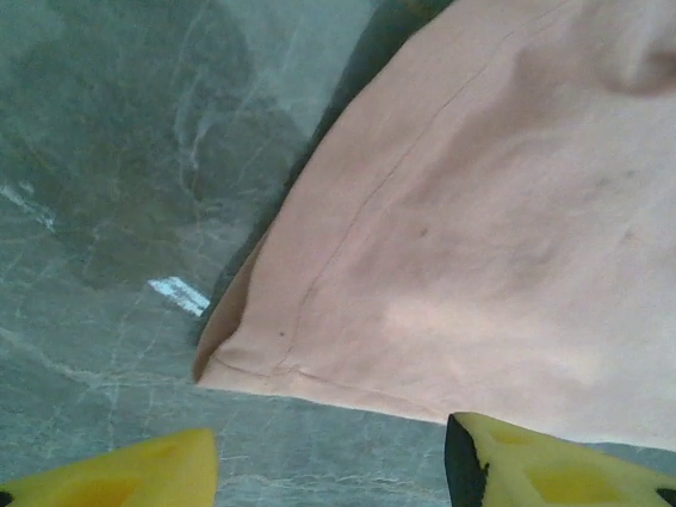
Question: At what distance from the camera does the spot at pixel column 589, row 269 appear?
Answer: ~17.3 centimetres

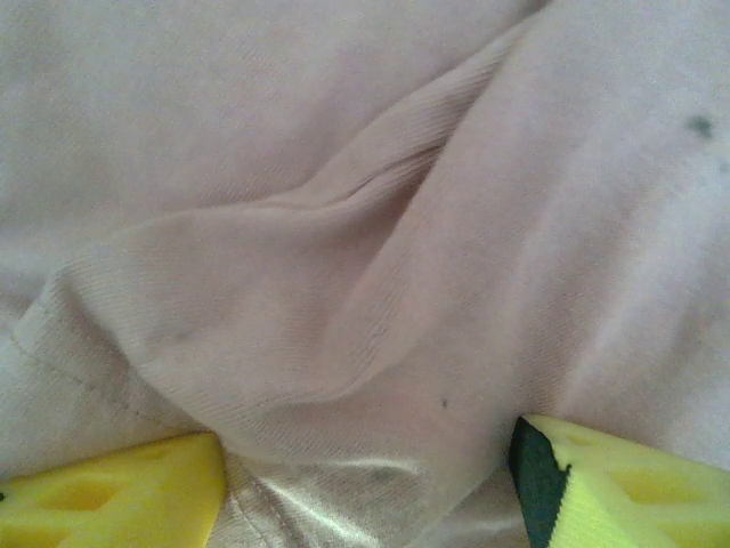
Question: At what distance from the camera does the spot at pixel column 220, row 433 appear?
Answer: ~8.1 centimetres

